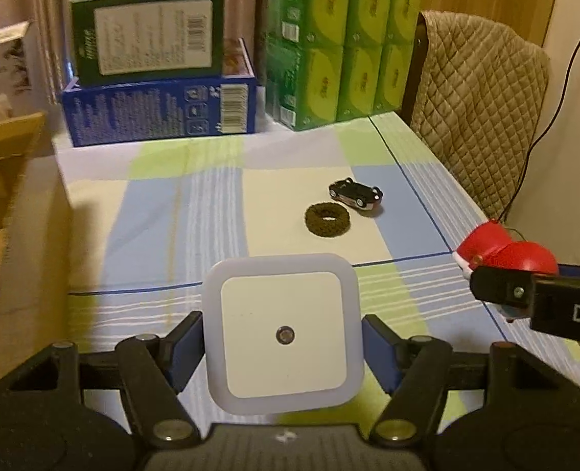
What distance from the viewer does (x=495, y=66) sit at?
2.260 feet

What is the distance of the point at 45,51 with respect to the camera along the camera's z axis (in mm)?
1148

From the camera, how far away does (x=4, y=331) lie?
0.499ft

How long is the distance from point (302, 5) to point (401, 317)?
1.323ft

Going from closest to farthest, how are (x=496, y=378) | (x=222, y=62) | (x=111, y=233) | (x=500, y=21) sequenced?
(x=496, y=378)
(x=111, y=233)
(x=222, y=62)
(x=500, y=21)

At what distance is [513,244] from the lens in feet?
0.607

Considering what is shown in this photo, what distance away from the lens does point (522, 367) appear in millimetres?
78

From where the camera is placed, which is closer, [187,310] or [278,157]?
[187,310]

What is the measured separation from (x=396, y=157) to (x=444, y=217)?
0.450ft

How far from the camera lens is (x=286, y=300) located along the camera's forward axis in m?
0.142

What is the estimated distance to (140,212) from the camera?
402 millimetres

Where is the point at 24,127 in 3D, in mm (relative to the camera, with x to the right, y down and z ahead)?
(-263, -106, 300)

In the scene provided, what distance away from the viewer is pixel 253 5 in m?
1.241

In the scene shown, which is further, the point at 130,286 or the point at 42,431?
the point at 130,286

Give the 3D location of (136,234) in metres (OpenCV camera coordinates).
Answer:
(-0.161, 0.000, 0.377)

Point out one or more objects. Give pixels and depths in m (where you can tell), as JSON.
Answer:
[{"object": "small black toy car", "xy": [357, 195], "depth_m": 0.430}, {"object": "quilted chair", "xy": [480, 104], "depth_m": 0.738}, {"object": "dark fuzzy hair ring", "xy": [327, 220]}, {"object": "checked tablecloth", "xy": [173, 222], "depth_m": 0.397}, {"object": "white square night light", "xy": [283, 332], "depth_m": 0.140}]

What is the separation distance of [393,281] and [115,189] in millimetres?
336

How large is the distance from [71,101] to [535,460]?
571mm
